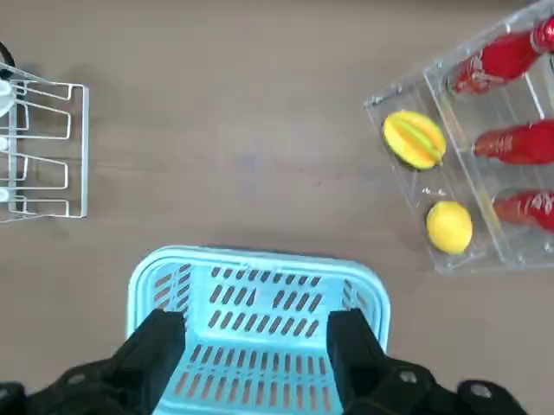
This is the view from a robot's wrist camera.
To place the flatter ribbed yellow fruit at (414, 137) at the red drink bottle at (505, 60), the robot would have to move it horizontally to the right in the image.
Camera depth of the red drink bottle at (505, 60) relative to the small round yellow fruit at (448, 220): closer.
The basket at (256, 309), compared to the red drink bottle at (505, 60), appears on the left side in the image.
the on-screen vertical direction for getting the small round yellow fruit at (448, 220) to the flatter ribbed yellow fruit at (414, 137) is up
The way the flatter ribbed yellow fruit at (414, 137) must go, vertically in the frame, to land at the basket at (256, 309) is down.
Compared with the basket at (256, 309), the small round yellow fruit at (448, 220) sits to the right in the photo.
